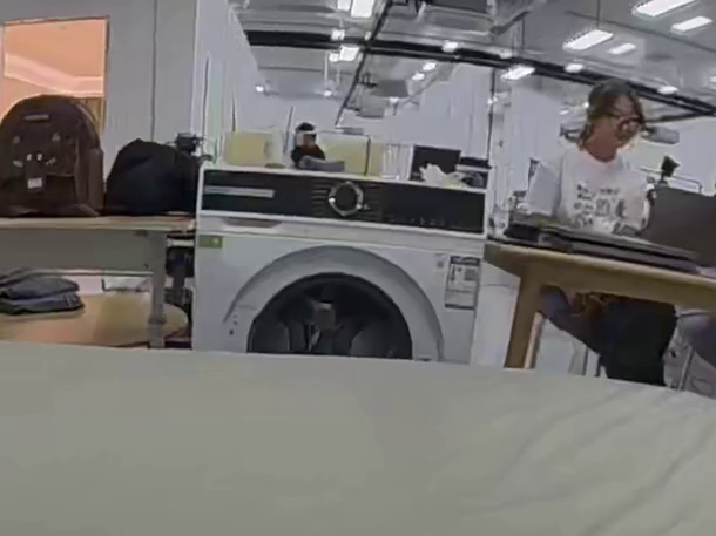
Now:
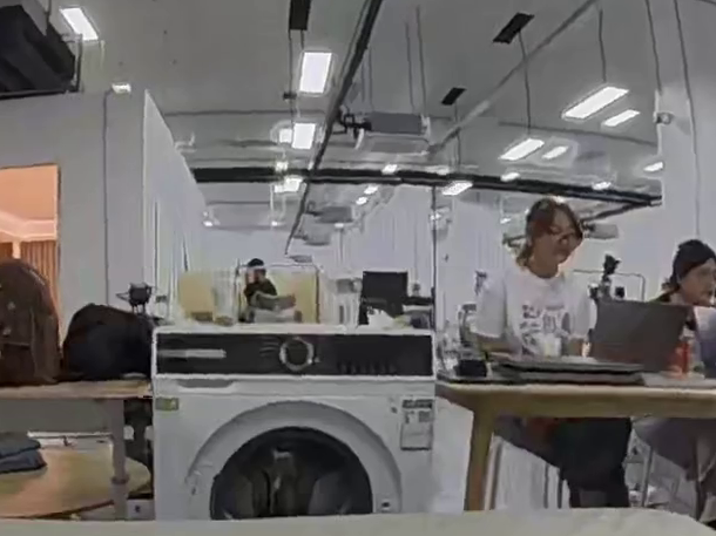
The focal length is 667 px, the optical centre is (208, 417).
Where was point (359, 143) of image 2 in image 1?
[420, 16]
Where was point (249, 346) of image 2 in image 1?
[298, 188]
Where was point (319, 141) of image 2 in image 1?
[379, 11]
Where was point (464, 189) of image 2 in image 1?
[525, 75]
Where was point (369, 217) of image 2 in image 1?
[425, 93]
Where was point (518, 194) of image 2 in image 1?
[580, 85]
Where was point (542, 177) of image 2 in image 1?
[607, 71]
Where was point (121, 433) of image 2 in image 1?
[161, 279]
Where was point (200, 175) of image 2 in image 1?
[253, 37]
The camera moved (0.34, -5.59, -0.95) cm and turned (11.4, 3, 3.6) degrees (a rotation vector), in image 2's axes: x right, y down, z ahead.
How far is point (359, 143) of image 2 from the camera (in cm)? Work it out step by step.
Match in image 1: (420, 16)
Lens distortion: too large to triangulate
Estimated depth ≈ 766.3 cm
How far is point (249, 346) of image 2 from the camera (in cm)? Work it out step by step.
Match in image 1: (298, 188)
Lens distortion: too large to triangulate
Estimated depth ≈ 133.3 cm
